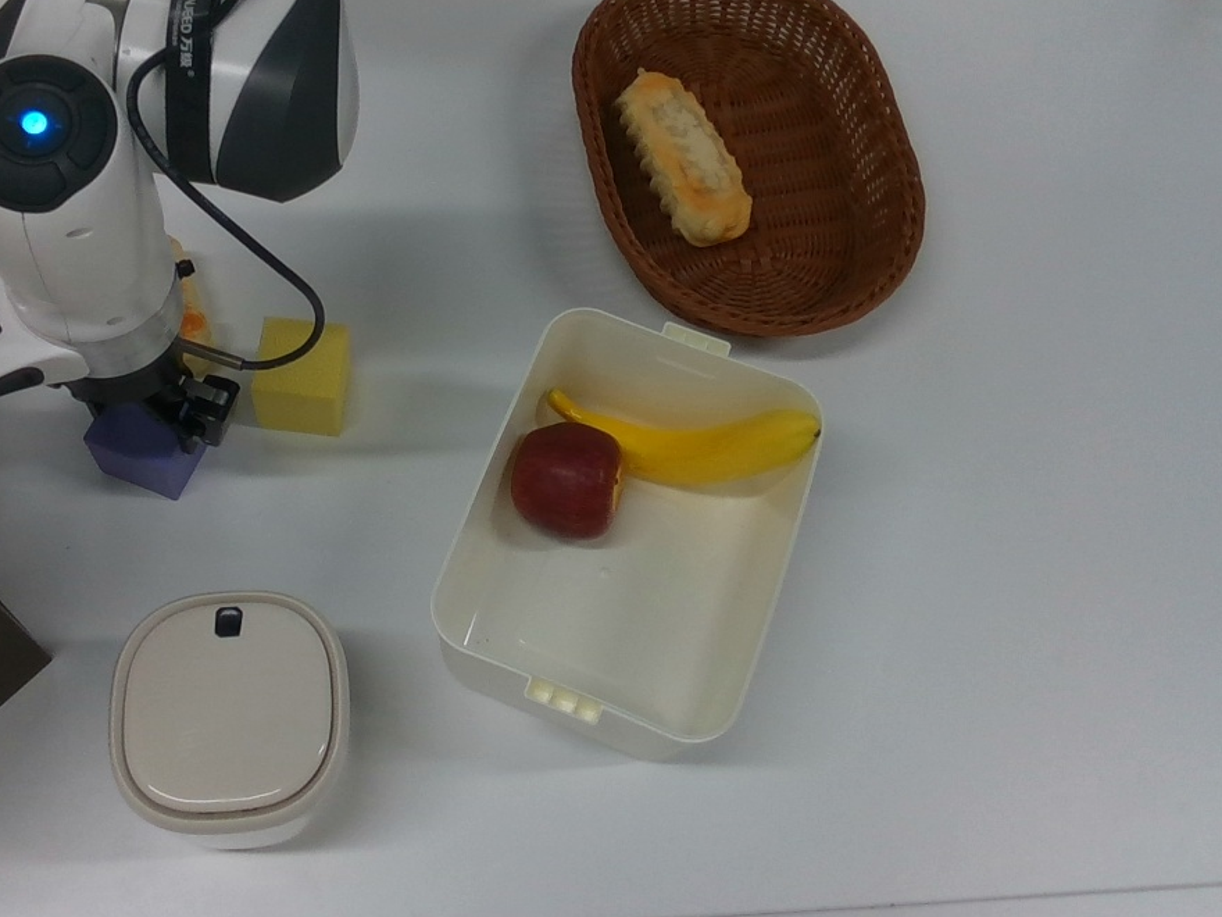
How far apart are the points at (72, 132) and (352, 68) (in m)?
0.153
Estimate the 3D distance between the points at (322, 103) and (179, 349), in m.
0.200
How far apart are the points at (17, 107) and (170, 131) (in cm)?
8.8
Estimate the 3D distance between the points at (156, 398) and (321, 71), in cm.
26.0
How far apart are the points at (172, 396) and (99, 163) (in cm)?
24.5
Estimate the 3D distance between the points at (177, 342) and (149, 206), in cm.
16.1
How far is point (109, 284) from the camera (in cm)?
58.8
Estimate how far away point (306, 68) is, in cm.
59.3
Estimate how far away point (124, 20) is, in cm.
59.5
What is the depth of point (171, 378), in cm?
73.9
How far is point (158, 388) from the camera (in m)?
0.733
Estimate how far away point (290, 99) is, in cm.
59.4
